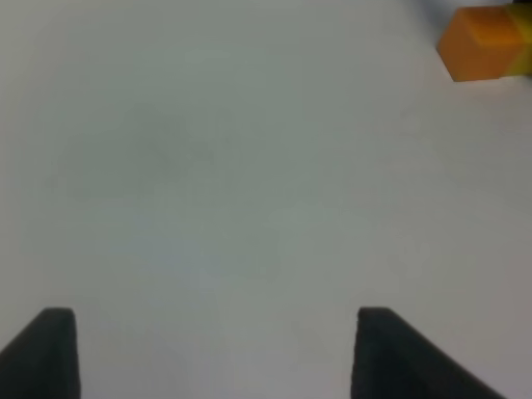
[INFO] the orange cube @ (x=482, y=42) - width: 60 mm.
[INFO] distance camera to the orange cube @ (x=482, y=42): 452 mm.
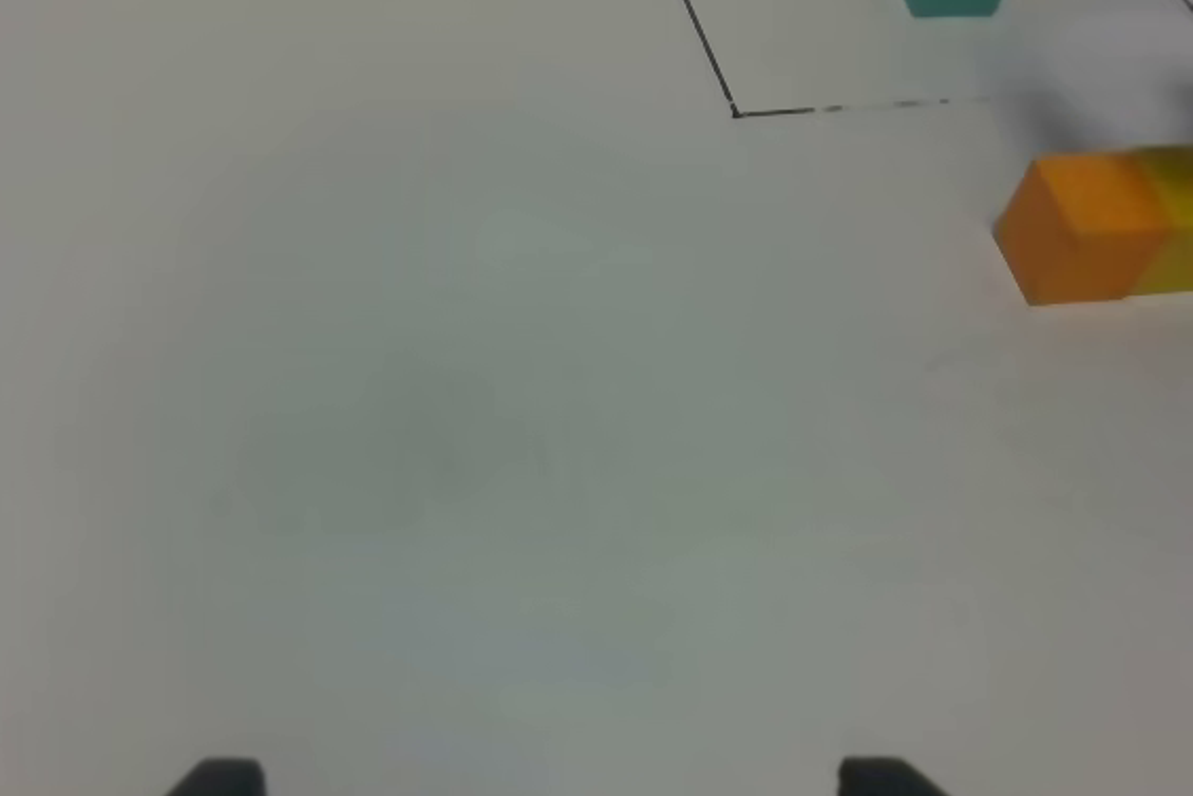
[INFO] distance camera to the orange cube @ (x=1082, y=229): 452 mm.
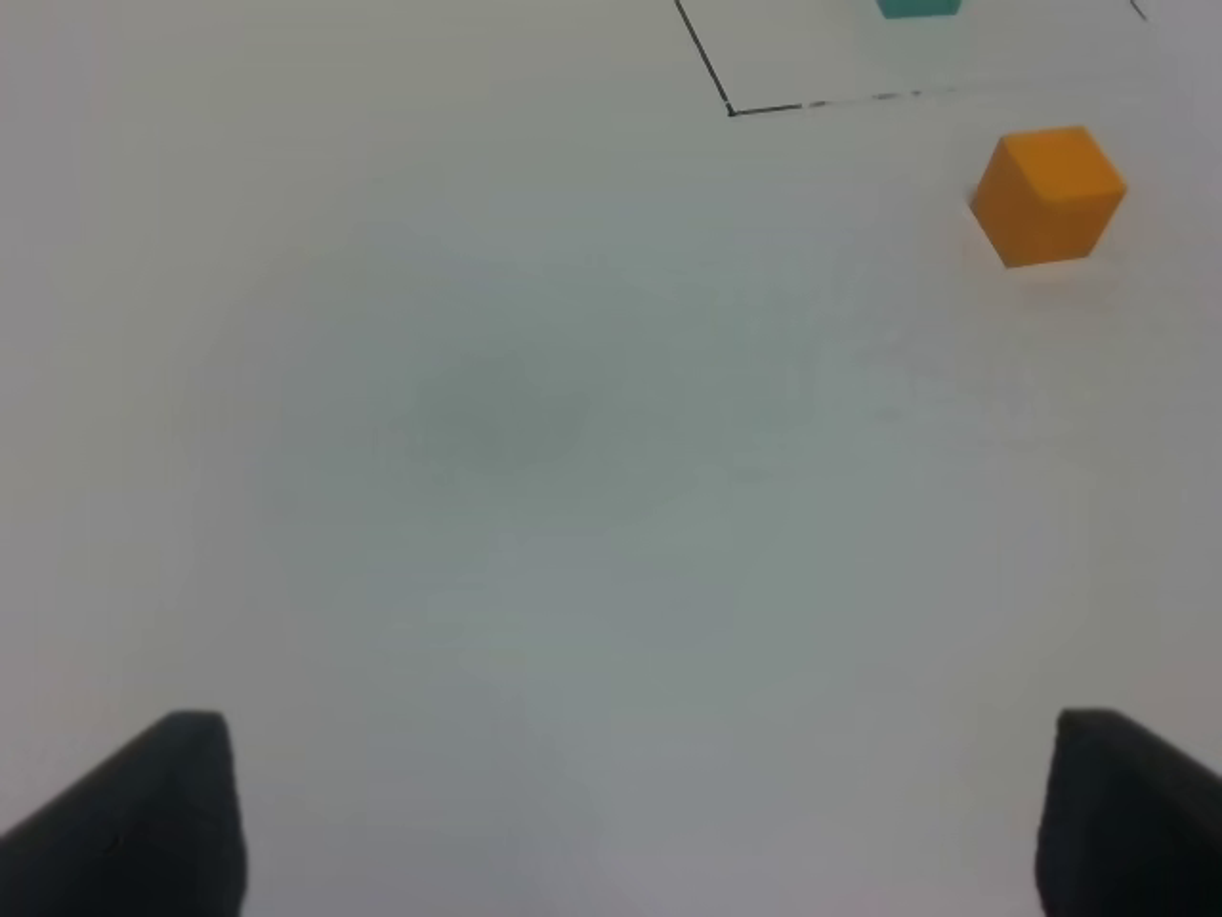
[INFO] distance camera to the orange cube: 459 mm.
